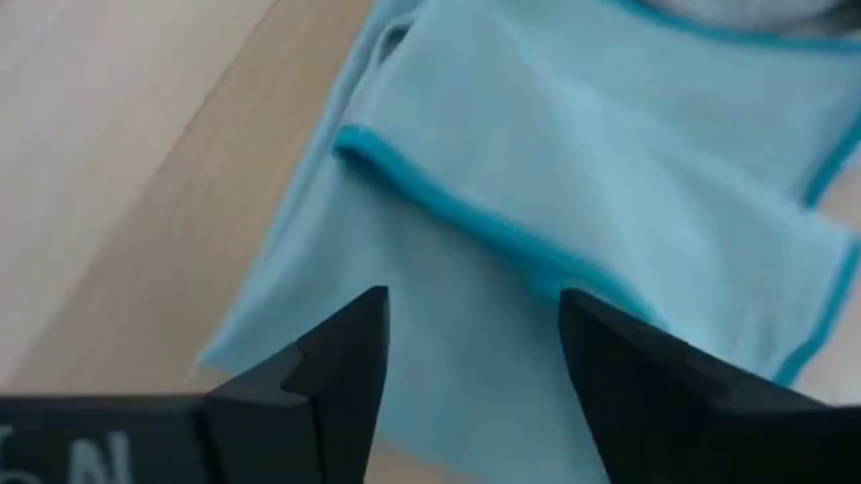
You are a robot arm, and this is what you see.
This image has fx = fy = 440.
Operator: For alignment with the teal hem seen at <802, 355>, how should the TCP move sideways and vertically in the tool frame? Answer in a sentence.
Robot: The move is 12.0 centimeters right and 3.4 centimeters down.
Operator: sideways + vertical offset from gripper axis to the towel seen at <589, 147>
Tell me briefly.
Robot: Approximately 4.5 centimeters right and 3.4 centimeters up.
Operator: would 1.4 centimeters of forward travel leave the gripper short of the teal hem seen at <802, 355>
Robot: yes
Operator: How far away along the pointing direction is the towel seen at <589, 147> from the gripper fingertips? Tell me briefly.
Robot: Approx. 5.8 centimeters.
